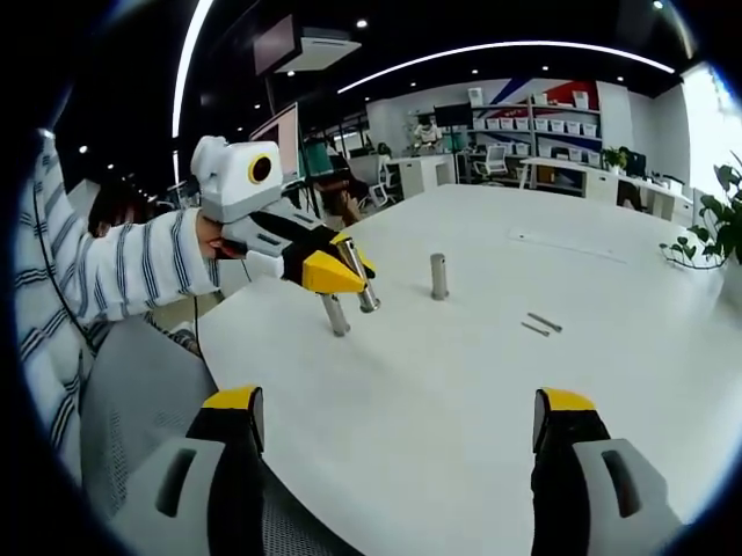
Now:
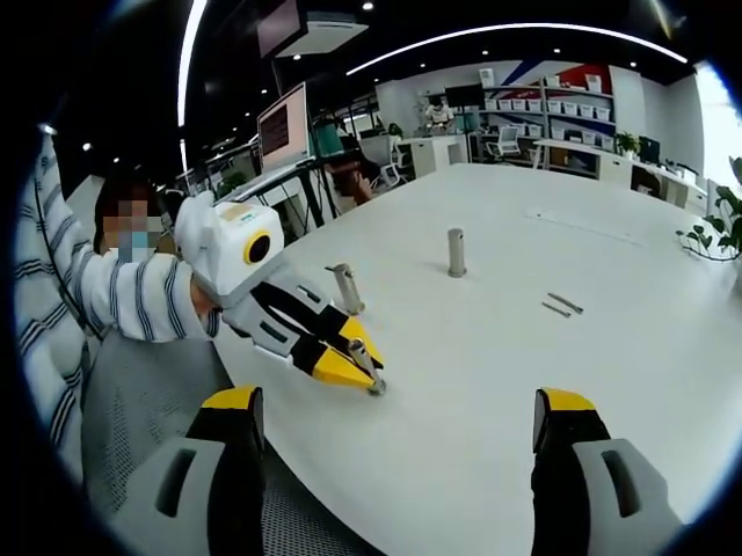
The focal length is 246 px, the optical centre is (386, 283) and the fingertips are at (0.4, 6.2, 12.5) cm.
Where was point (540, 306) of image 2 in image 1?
[520, 326]
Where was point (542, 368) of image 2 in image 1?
[525, 381]
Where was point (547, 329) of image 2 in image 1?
[529, 348]
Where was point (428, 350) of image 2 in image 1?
[413, 369]
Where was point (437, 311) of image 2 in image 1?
[421, 332]
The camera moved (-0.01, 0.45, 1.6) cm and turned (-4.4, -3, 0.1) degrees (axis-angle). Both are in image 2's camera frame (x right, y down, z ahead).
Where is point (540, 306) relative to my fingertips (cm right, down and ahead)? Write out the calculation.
In image 1: (520, 326)
Lens distortion: too large to triangulate
Estimated depth ≈ 24.8 cm
Right of the camera ≈ 18.1 cm
Down from the camera ≈ 2.7 cm
From the fingertips = (right, down, depth) − fingertips = (18.1, 2.7, 24.8) − (0.4, 6.2, 12.5) = (17.7, -3.5, 12.3) cm
Would the fingertips close on that exact spot? no
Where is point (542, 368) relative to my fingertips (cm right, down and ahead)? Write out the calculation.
In image 1: (525, 381)
Lens distortion: too large to triangulate
Estimated depth ≈ 18.6 cm
Right of the camera ≈ 14.5 cm
Down from the camera ≈ 8.0 cm
From the fingertips = (right, down, depth) − fingertips = (14.5, 8.0, 18.6) − (0.4, 6.2, 12.5) = (14.1, 1.8, 6.1) cm
Would the fingertips close on that exact spot? no
